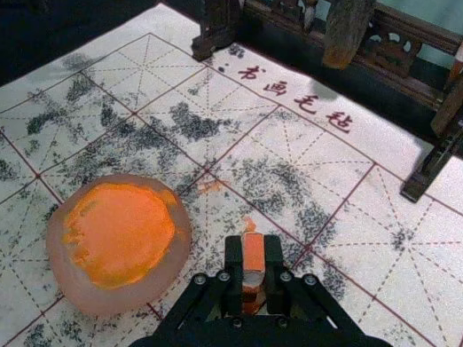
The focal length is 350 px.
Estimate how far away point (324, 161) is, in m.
0.29
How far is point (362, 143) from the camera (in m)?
0.30
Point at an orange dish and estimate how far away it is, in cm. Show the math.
Position in the image: (118, 238)
Opposite edges: (55, 275), (184, 210)
Apparent size = √((184 - 55)² + (275 - 210)²) = 144 px
Actual size ≈ 9.1 cm
Depth = focal length · actual size / apparent size = 350 · 9.1 / 144 = 22.1 cm
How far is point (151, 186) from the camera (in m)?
0.26
